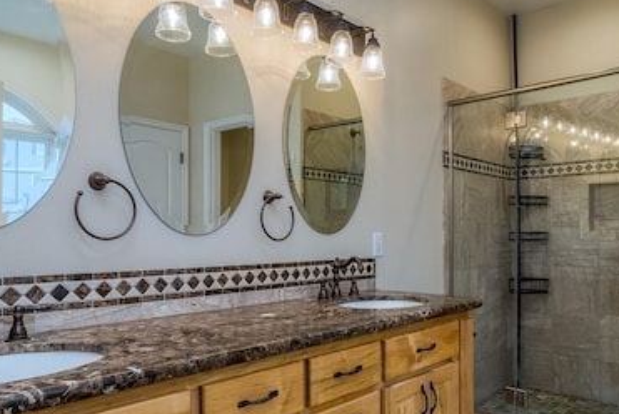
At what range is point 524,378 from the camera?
3301 millimetres

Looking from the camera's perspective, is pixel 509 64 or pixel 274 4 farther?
pixel 509 64

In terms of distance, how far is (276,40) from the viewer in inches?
86.6

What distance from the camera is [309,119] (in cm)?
232

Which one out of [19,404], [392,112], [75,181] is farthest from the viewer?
[392,112]

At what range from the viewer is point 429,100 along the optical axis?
3023 mm

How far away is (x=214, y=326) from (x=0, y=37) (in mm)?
987

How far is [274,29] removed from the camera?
2.13 meters

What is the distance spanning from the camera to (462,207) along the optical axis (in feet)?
10.4

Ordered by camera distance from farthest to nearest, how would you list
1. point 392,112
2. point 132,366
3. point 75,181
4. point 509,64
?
point 509,64 > point 392,112 > point 75,181 > point 132,366

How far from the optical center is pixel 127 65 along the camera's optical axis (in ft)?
5.70

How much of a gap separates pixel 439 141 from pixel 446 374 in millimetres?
1615

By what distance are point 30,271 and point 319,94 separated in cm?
142

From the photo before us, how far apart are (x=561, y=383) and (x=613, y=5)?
2.55m

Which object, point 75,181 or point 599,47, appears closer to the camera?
point 75,181

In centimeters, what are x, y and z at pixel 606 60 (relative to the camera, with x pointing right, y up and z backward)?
(202, 98, -344)

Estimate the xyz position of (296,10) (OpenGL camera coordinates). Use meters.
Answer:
(-0.05, 0.83, -2.25)

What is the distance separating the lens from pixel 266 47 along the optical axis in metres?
2.16

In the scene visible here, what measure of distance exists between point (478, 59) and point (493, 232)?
3.91 ft

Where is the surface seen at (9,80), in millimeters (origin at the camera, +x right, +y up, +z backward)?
(-825, 341, -1483)

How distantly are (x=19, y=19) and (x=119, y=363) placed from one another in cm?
105

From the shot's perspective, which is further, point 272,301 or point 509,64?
point 509,64

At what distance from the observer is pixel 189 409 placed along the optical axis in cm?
110
